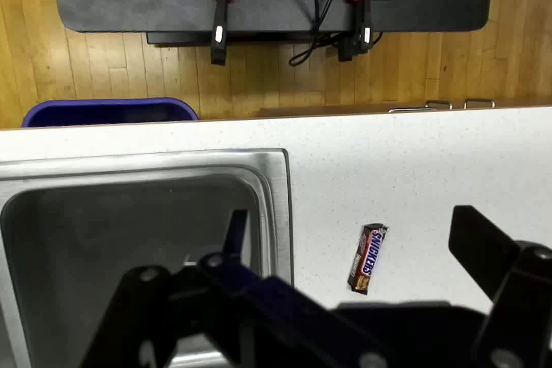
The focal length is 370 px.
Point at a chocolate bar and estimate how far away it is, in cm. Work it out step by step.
Pixel: (372, 234)
Edges: (355, 291), (377, 223)
Apparent size = √((377 - 355)² + (291 - 223)²) = 71 px
Actual size ≈ 12.0 cm
Depth = focal length × actual size / apparent size = 370 × 12.0 / 71 = 62.5 cm
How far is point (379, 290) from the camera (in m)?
0.634
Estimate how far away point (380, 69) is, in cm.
145.4
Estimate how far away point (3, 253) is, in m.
0.529
